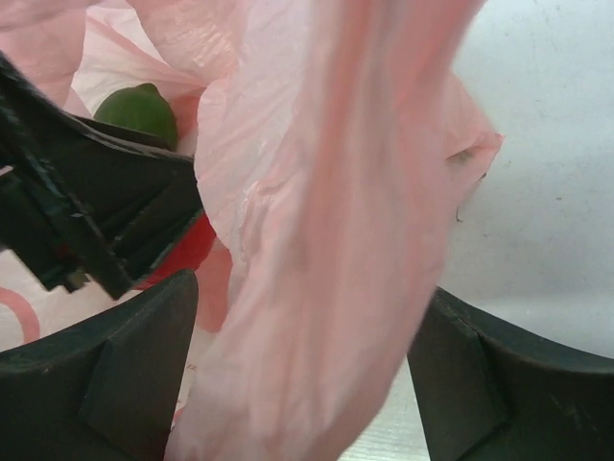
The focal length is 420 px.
1. The spot at x=600, y=41 is further than the spot at x=434, y=303 by how much? Reply in plain English.
The gap is 12.9 centimeters.
2. Measure the straight-line distance from the spot at x=539, y=222 to the spot at x=102, y=146. Reply in plain English.
Roughly 22.6 centimeters.
3. what depth is the spot at x=102, y=146 at
Reply in plain English.
Close to 16.5 centimeters.
4. The spot at x=134, y=94 — depth? Reply in plain English.
About 29.9 centimeters.
5. Depth reading at the spot at x=539, y=222? Reply in plain English.
It's about 23.4 centimeters away.
6. Quick one: depth of the spot at x=419, y=424? Reply in plain English.
23.7 centimeters or so.
